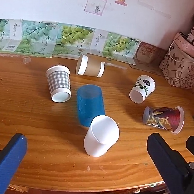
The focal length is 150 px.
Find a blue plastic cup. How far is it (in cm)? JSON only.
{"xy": [90, 108], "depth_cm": 36.1}
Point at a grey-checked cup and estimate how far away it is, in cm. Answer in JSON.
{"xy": [59, 83], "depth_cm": 38.6}
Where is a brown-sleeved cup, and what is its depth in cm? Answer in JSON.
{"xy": [90, 66], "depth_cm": 48.0}
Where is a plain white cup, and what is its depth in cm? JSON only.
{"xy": [101, 139], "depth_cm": 26.7}
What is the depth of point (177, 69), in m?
0.569
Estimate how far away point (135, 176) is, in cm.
31.0
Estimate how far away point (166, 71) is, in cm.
63.7
